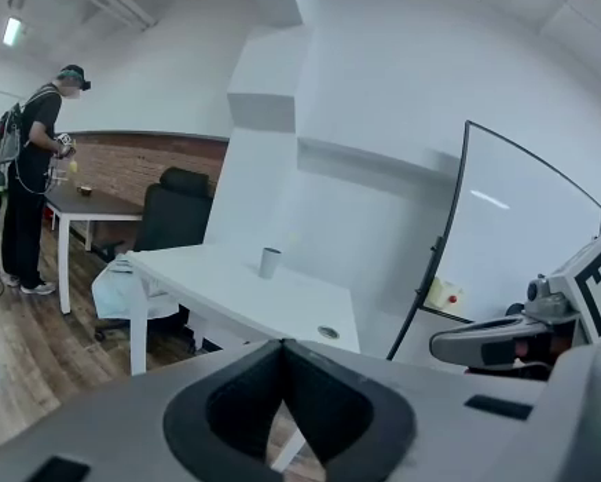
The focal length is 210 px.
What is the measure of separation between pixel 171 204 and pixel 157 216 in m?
0.126

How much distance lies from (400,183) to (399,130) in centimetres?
30.2

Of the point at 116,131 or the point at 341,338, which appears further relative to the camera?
the point at 116,131

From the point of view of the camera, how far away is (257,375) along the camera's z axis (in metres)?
0.079

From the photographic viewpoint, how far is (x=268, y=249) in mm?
853

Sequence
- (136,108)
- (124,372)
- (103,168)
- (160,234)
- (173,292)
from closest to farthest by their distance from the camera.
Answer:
(173,292), (124,372), (160,234), (136,108), (103,168)

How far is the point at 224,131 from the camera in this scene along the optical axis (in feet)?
3.994

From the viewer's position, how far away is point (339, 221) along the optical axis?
122.8 cm

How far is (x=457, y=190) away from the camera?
80.8 centimetres

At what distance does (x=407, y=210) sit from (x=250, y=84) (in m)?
1.114

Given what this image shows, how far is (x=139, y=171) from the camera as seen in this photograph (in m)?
1.559

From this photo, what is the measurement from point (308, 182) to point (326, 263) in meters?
0.507

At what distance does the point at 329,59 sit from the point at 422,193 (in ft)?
3.175

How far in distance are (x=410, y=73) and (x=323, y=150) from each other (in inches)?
27.55

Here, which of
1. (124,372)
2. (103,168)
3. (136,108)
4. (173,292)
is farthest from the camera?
(103,168)

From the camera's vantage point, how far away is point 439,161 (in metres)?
0.957

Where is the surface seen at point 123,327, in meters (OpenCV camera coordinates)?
(-1.149, 0.576, 1.019)

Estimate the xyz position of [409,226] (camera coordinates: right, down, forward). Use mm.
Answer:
(630, -83, 1151)

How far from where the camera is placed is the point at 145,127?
1.358 m

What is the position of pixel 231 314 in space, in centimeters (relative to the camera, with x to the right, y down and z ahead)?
(-18.6, 20.4, 53.0)

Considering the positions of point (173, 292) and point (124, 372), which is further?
point (124, 372)

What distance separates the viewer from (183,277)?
1.981 ft

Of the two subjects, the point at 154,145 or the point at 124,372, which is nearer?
the point at 124,372
